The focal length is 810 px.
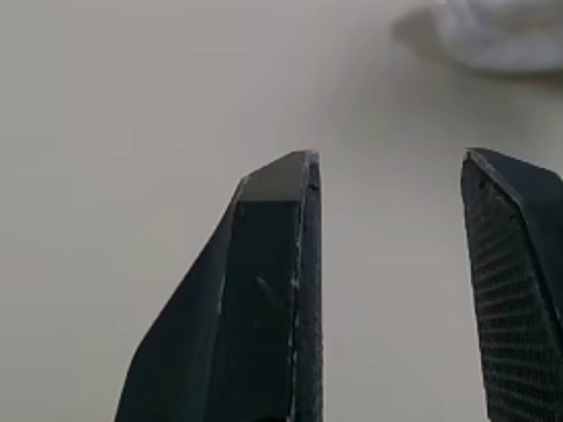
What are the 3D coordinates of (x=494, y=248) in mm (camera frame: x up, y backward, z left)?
(-4, -84, -22)

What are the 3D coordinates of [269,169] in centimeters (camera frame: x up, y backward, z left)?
(0.5, -9.0, 0.1)

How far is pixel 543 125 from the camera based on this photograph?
265 millimetres

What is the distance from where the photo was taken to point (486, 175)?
8.8cm

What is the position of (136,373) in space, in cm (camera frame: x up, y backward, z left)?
(-1.3, -7.0, 1.2)

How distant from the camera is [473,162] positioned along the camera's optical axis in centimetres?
9.4

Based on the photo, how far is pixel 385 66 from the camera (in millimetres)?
281

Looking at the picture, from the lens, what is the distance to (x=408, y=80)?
276 mm

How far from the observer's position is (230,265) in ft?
0.240

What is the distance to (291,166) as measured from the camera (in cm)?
9.0

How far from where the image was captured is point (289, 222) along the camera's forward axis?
0.077 metres

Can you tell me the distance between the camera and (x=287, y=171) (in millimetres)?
89

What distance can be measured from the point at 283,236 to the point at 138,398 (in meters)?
0.019
